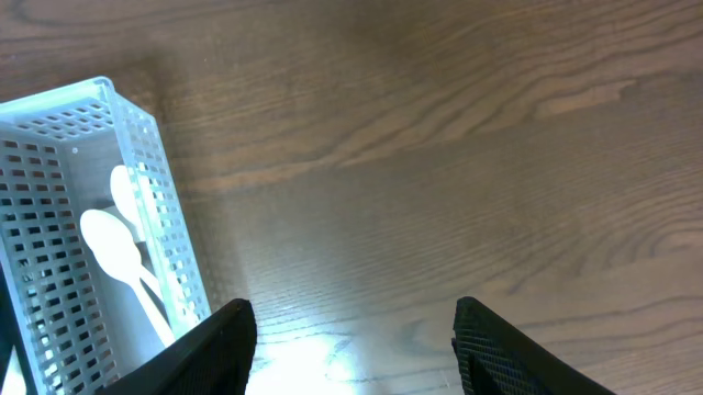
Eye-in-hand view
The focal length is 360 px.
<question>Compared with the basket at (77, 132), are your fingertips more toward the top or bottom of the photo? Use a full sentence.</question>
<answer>The fingertips are closer to the bottom edge than the basket at (77, 132).</answer>
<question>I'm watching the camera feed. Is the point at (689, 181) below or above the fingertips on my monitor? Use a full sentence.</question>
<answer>In the photo, the point at (689, 181) is above the fingertips.</answer>
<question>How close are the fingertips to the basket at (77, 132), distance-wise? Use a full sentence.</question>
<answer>The distance separating the basket from the fingertips is 39.5 centimetres.</answer>
